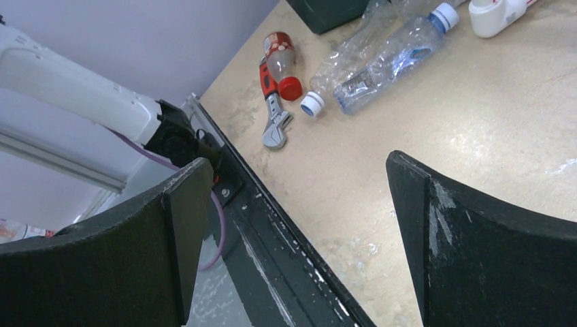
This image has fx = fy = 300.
Question: How much is the distance from the spot at <563, 153> to the spot at <233, 304>? I need it in inches. Just the number.
Answer: 15.8

Question: Find the real distance, not the image one, between the spot at <256, 242> and the spot at <229, 122>. I need it in inches. Just the number.
Answer: 11.5

Question: Find the depth of the spot at <229, 122>. I need it in inches. Just the number.
Answer: 24.2

Question: Give the depth of the spot at <88, 114> relative to the camera. I need it in inches. Just the number.
Answer: 15.3

Question: Report the depth value at the spot at <563, 153>. I need it in inches. Just the number.
Answer: 10.8

Question: Compare the spot at <256, 242> with the spot at <435, 136>: which one is closer to the camera?
Answer: spot at <435, 136>

Question: Please report the distance between the lens and the spot at <233, 304>. I need it in inches. Just the number.
Answer: 15.3

Question: How far into the scene is the spot at <554, 50>, counting from the camera? I need it in inches. Just the number.
Answer: 12.9

